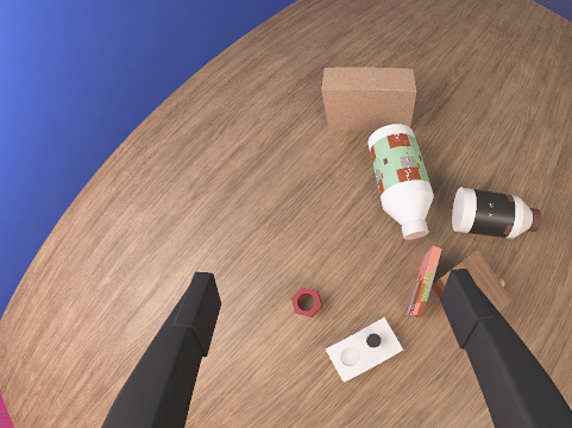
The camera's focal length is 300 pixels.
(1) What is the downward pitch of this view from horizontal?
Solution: 64 degrees.
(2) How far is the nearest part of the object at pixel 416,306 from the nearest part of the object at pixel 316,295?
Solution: 10.0 centimeters.
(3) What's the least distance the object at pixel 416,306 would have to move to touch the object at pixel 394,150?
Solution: 1.9 centimeters.
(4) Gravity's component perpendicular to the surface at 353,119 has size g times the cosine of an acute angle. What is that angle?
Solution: 90 degrees.
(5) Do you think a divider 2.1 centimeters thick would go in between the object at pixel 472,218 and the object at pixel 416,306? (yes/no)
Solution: Yes.
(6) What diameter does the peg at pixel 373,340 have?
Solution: 1.6 centimeters.
